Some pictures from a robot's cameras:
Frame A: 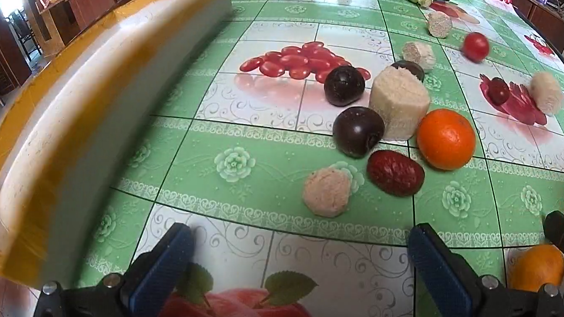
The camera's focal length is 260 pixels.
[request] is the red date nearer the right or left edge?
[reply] Right.
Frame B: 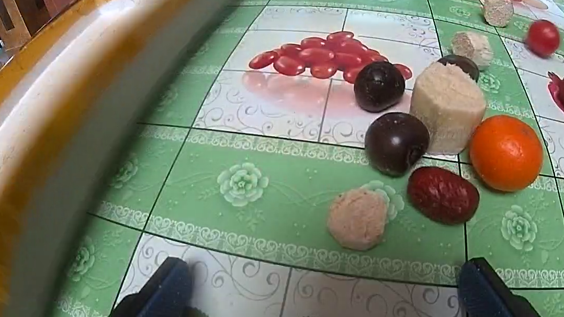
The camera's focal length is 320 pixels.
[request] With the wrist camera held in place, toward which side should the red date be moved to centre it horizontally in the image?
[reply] Left.
